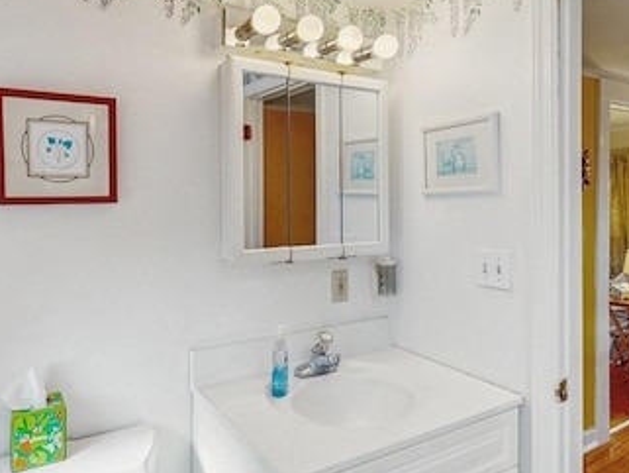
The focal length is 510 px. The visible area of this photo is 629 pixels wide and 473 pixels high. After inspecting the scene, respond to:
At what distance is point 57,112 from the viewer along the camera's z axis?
1307 mm

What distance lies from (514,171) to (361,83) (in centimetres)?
62

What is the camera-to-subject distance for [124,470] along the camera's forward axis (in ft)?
4.18

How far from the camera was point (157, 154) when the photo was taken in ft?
4.88

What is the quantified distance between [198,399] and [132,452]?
0.25 meters

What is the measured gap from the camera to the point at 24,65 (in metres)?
1.27

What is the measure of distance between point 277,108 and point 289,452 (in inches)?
40.2

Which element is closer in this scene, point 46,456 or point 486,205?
point 46,456

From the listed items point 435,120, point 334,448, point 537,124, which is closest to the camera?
point 334,448

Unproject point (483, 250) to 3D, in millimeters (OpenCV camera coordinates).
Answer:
(520, 37, 1639)

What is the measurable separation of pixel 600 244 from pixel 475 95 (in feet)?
5.88

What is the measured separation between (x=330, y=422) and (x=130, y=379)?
2.10ft

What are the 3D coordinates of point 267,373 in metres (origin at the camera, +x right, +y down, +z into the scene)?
(-0.16, 0.45, 1.70)

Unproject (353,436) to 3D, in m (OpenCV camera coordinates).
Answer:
(0.09, 0.48, 1.28)

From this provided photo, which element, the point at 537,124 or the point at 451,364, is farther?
the point at 451,364

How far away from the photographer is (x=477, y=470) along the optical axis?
1.45m

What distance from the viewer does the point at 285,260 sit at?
167 cm

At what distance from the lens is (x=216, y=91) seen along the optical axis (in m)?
1.58

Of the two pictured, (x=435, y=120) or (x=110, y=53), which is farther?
(x=435, y=120)

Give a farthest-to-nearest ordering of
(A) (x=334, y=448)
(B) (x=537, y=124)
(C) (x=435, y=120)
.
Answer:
(C) (x=435, y=120) → (B) (x=537, y=124) → (A) (x=334, y=448)

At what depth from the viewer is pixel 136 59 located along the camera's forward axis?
4.70ft

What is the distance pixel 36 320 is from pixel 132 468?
46cm

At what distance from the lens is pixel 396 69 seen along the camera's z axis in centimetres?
191
